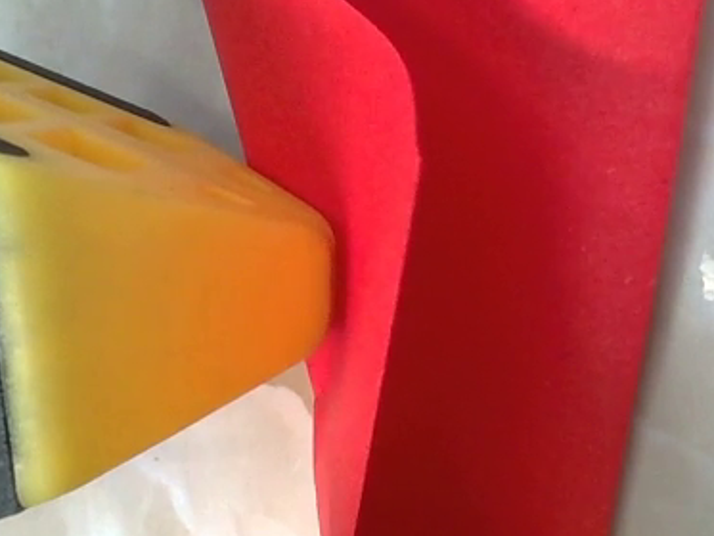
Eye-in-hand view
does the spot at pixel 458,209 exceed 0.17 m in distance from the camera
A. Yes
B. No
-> B. No
